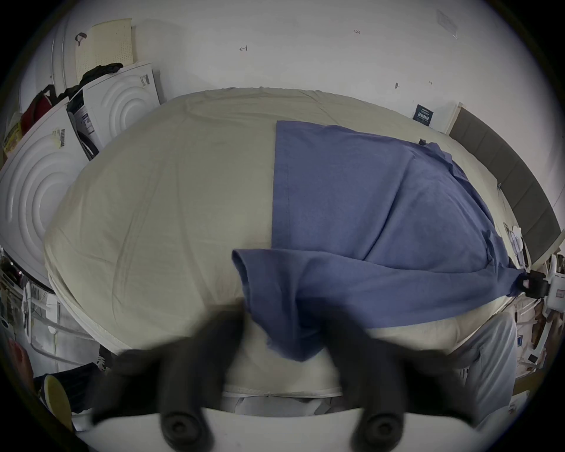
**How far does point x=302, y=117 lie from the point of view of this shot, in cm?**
About 40.0 centimeters.

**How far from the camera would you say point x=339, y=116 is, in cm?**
About 43.9 centimeters.

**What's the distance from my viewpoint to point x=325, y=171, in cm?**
About 26.0 centimeters.

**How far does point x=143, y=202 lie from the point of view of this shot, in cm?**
About 21.0 centimeters.

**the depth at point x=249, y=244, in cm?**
About 18.2 centimeters.

